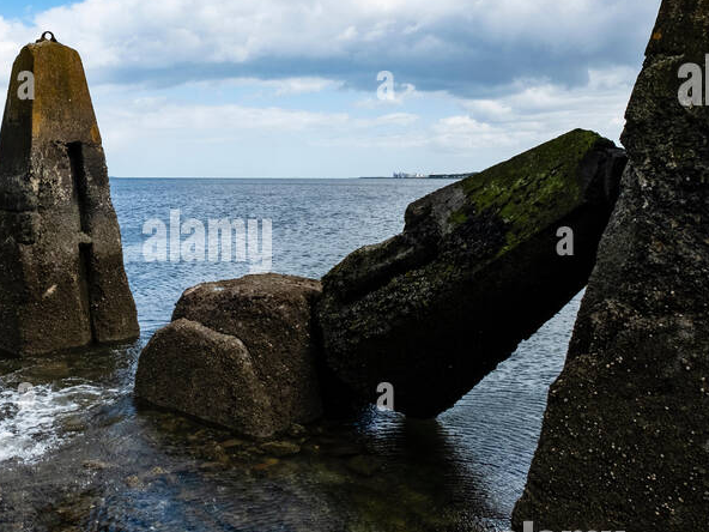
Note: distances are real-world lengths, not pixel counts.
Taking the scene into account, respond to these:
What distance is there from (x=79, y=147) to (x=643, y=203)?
9820mm

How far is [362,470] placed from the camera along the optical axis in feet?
26.2

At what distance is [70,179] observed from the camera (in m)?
12.6

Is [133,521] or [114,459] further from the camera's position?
[114,459]

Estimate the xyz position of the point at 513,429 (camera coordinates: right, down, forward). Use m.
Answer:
(1.93, 2.09, 9.93)

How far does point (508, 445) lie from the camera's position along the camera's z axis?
30.4ft

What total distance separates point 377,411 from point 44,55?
8333 millimetres

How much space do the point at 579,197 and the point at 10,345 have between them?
378 inches

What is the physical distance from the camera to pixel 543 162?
297 inches

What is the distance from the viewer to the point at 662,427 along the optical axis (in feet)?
19.7

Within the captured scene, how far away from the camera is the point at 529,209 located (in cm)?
735

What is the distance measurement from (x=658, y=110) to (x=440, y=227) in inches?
91.9

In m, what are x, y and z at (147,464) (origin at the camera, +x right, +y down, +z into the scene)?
(-2.24, 2.15, 7.72)

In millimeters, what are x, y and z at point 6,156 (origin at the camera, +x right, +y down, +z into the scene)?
(-6234, -1985, 12529)

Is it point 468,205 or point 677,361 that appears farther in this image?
point 468,205

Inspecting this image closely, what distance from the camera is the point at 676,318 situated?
607cm

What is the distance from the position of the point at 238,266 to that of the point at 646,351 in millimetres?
26027

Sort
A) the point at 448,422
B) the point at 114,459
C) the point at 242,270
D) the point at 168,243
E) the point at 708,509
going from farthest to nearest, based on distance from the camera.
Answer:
the point at 168,243 > the point at 242,270 > the point at 448,422 > the point at 114,459 > the point at 708,509

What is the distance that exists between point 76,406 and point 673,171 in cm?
738

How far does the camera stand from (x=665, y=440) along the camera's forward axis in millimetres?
5992

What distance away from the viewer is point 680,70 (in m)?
6.23

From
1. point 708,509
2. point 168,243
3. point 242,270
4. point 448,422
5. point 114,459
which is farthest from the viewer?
point 168,243
